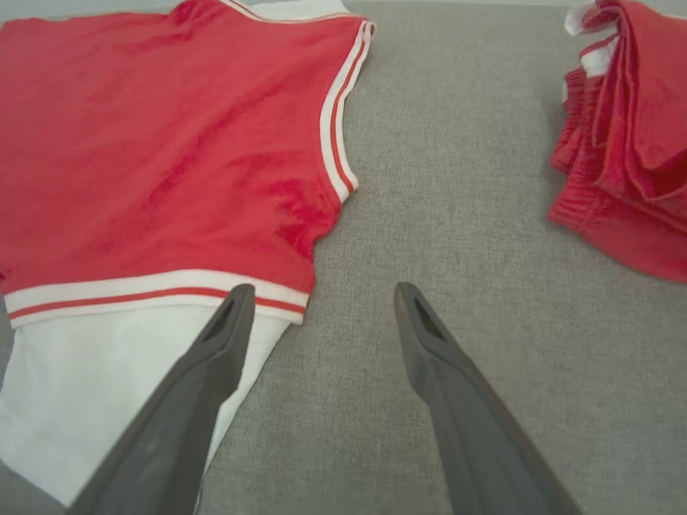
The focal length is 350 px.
Prompt: How far does the camera sit from point 489,64? [cm] No need to be exact.
Response: approx. 26 cm

Prompt: what is distance between point 655,141 and point 502,317
[cm] No need to be exact.
Response: approx. 9 cm

Prompt: What's the straight distance from point 83,461 over to point 425,463? [cm] No need to be exact.
Response: approx. 15 cm

Prompt: Determine the distance from point 674,425 to point 622,64. [cm] No need to be exact.
Response: approx. 15 cm

Prompt: Checking: how far is point 655,141 from my camera right now? [cm] No need to be exact.
Response: approx. 14 cm

Prompt: Give the depth of point 425,463 relative to the camera. [cm] No need to be exact.
Response: approx. 14 cm

